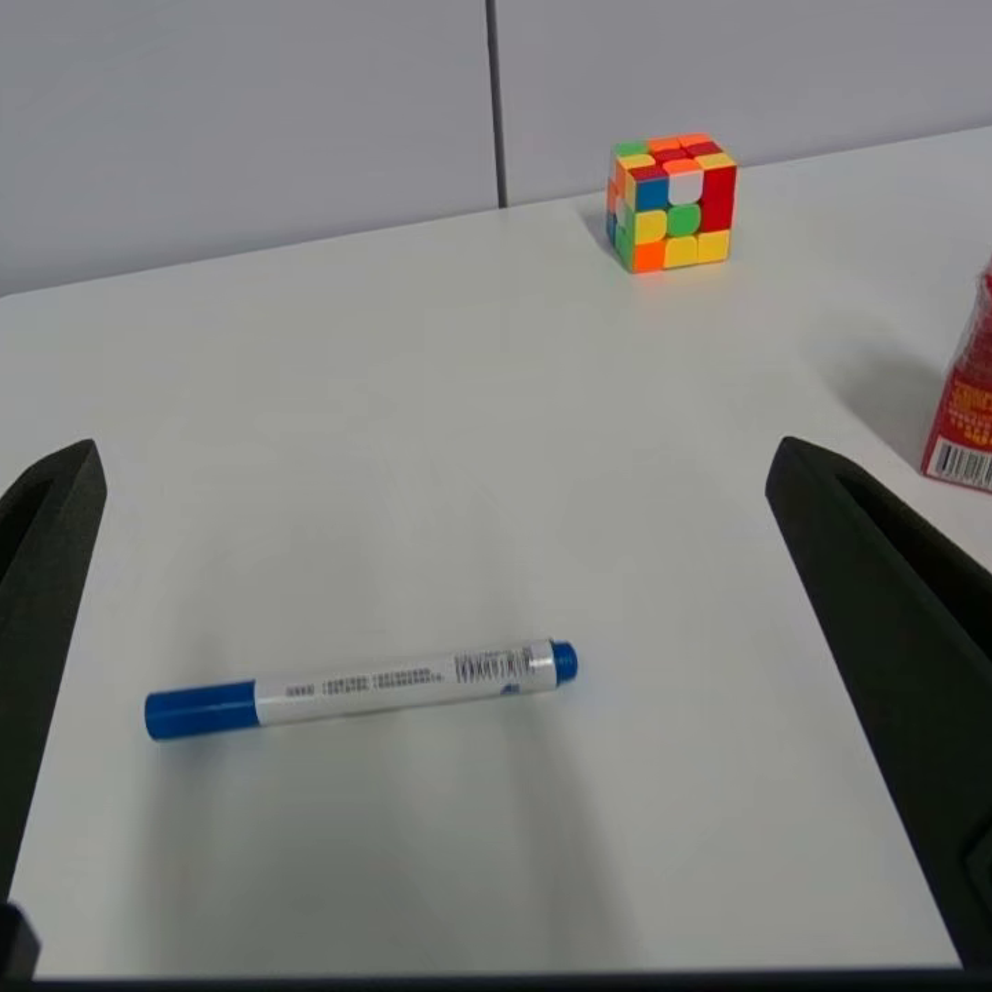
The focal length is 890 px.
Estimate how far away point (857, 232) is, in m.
0.511
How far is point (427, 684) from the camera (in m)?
0.291
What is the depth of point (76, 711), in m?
0.318
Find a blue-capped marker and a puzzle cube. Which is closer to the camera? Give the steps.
Blue-capped marker: at (361, 685), depth ≈ 29.2 cm
Puzzle cube: at (674, 201), depth ≈ 48.2 cm
Comparison: 29.2 < 48.2
Answer: blue-capped marker
